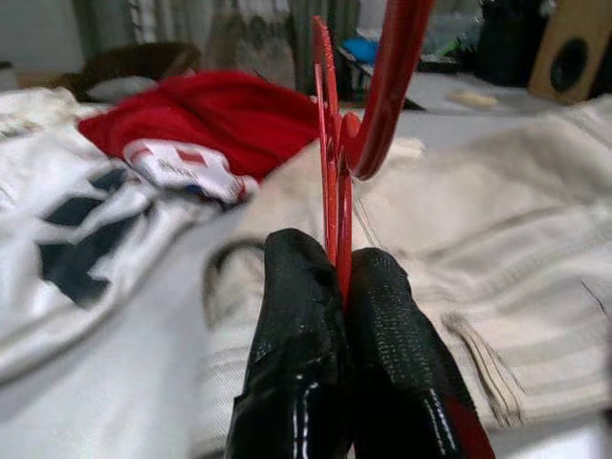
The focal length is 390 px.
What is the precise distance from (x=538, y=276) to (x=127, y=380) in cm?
23.7

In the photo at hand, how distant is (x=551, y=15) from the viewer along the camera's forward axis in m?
0.92

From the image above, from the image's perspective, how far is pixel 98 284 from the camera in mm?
231

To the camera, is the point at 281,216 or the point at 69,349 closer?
the point at 69,349

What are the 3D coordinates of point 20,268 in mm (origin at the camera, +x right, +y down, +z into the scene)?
(-161, 23, 215)

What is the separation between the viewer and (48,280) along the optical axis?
0.705 feet

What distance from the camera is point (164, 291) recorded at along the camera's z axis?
25.0cm

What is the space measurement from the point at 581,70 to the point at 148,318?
39.92 inches

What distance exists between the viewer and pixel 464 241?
267 mm

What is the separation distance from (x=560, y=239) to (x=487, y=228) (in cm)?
4.4

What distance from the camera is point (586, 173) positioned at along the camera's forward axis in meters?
0.28

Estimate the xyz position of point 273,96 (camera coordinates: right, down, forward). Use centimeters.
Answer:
(-3.6, -13.6, 39.8)

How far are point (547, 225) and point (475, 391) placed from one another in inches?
5.58

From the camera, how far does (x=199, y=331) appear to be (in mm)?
221

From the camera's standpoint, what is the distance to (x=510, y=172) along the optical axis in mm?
330

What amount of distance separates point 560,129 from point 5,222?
0.41 m

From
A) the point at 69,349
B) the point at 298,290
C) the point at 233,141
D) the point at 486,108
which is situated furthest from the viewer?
the point at 486,108

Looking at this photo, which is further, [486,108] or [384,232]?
[486,108]

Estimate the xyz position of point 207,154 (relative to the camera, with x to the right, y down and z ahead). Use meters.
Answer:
(-0.087, -0.063, 0.333)

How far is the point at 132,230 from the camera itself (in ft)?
0.89

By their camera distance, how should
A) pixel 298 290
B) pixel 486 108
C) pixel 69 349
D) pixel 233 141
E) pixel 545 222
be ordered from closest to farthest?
pixel 298 290, pixel 69 349, pixel 545 222, pixel 233 141, pixel 486 108

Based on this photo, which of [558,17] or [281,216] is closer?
[281,216]

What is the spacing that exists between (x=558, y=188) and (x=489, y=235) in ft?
0.26
